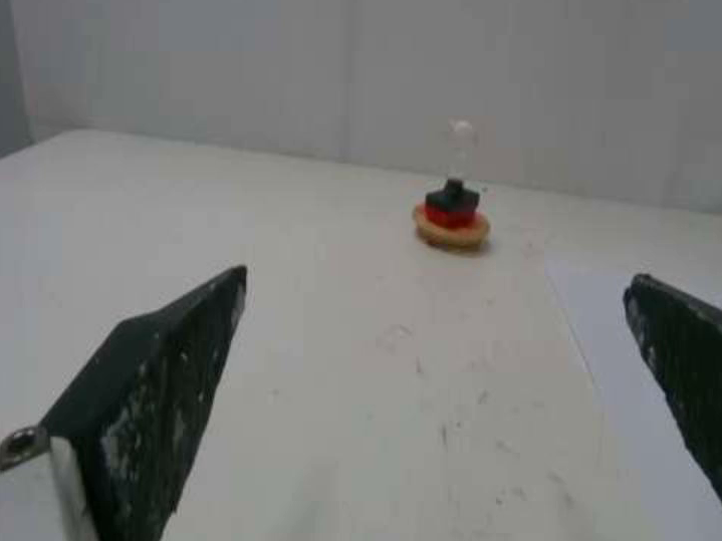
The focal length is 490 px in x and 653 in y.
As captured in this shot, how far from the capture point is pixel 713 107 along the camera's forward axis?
1.707ft

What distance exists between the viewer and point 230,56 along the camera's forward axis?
22.21 inches

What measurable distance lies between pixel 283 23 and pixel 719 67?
479mm

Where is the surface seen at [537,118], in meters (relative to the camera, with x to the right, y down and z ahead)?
(0.201, -0.129, 0.545)

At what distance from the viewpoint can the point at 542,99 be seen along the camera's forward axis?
53.9 cm

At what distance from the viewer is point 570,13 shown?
510 millimetres

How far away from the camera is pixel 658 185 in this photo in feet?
1.797

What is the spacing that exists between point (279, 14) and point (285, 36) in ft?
0.058

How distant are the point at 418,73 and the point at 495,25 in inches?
3.62

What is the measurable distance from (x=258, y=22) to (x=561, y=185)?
14.69 inches

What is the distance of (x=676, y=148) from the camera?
535mm

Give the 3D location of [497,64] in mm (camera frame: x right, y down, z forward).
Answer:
(152, -171, 537)

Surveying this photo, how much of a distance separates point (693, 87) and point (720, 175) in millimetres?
92

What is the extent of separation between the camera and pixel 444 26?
0.534 meters

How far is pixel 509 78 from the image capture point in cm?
53.9

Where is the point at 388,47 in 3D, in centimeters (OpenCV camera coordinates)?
(3.1, -18.6, 54.8)

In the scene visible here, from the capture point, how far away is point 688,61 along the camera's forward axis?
0.506 meters
